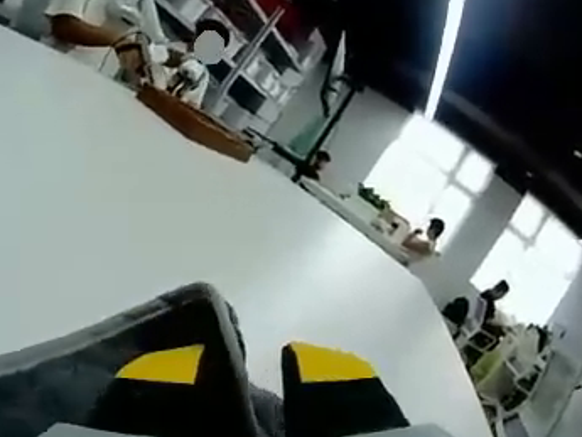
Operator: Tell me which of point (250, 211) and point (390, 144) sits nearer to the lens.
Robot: point (250, 211)
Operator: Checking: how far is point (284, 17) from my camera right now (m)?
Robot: about 3.99 meters
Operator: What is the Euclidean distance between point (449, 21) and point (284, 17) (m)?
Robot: about 2.28 meters
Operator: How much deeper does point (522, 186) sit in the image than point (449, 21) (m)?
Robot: about 2.58 meters
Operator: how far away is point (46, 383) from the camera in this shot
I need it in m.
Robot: about 0.09 meters
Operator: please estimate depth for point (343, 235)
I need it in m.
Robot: about 1.09 meters
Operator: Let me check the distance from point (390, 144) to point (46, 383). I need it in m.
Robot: about 5.85 meters
